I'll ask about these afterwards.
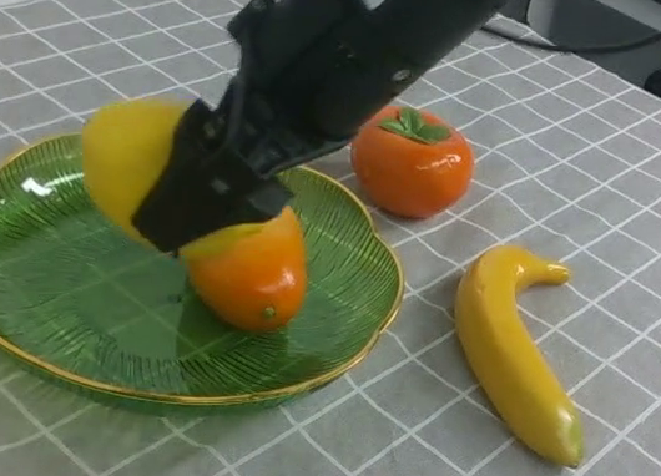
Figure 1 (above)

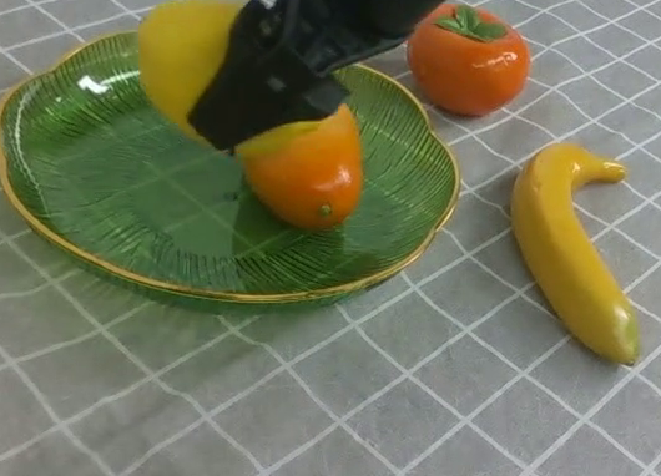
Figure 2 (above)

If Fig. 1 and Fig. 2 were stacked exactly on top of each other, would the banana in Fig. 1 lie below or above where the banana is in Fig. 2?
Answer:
below
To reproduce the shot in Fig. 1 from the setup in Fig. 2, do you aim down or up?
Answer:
up
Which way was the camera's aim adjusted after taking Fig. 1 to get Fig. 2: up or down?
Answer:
down
